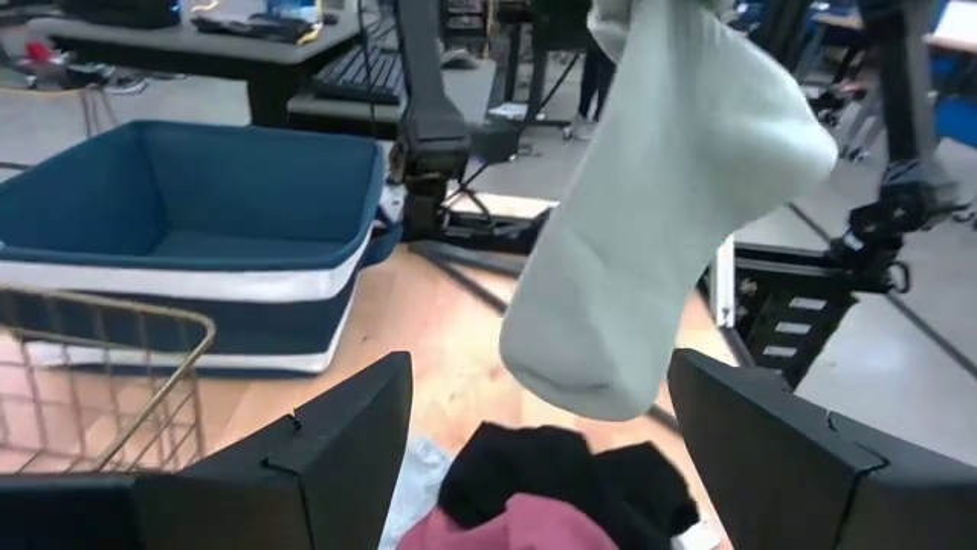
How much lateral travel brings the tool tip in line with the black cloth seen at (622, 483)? 0.073m right or so.
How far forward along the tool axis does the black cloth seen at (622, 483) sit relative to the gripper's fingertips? 0.159m in the pointing direction.
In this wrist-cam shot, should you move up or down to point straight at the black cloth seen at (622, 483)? That's a move down.
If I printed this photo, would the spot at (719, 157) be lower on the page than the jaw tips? No.
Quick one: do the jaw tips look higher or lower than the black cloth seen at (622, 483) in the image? In the image, the jaw tips appear higher than the black cloth seen at (622, 483).
